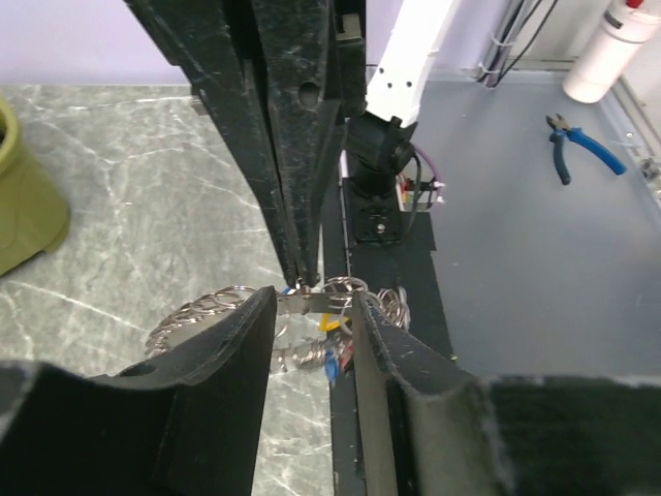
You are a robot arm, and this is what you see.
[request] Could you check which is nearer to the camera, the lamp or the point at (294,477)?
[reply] not in the image
[request] Quick one: the point at (433,437) or the point at (580,348), which is farther out from the camera?
[reply] the point at (580,348)
[request] Could you estimate how far the white bottle is from the camera? [millimetres]
[reply] 648 mm
